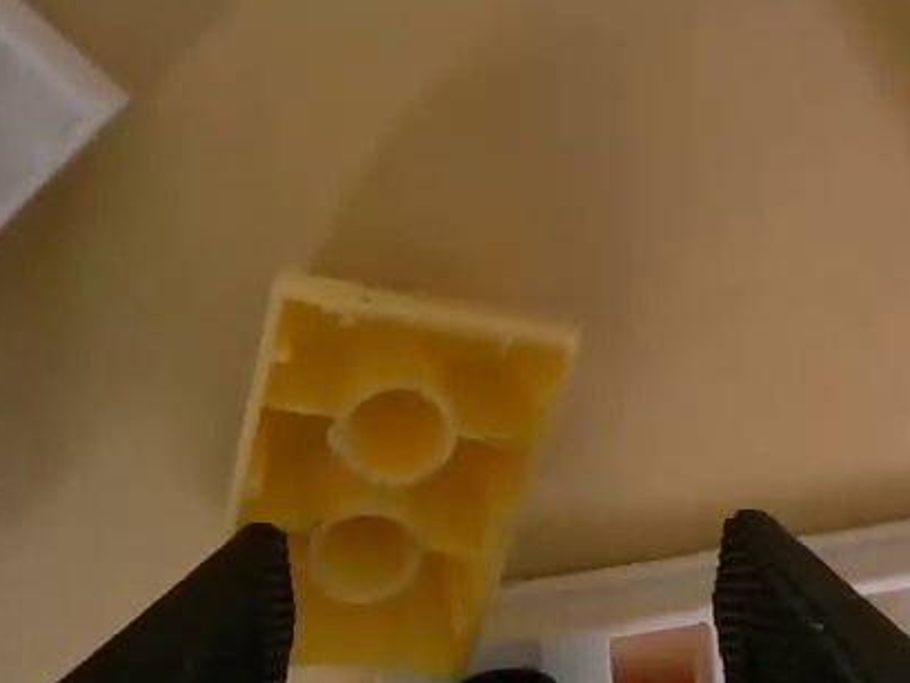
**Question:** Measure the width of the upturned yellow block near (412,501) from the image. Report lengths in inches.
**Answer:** 1.2 inches

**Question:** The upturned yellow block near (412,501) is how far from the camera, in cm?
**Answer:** 9.8 centimeters

